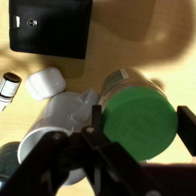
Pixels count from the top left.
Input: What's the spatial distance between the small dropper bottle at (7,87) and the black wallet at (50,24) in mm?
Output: Around 116mm
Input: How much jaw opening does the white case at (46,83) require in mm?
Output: Around 59mm
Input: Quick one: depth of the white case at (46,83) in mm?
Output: Around 324mm
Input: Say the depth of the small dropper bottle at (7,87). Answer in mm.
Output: Around 318mm
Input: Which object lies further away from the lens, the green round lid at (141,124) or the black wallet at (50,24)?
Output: The black wallet
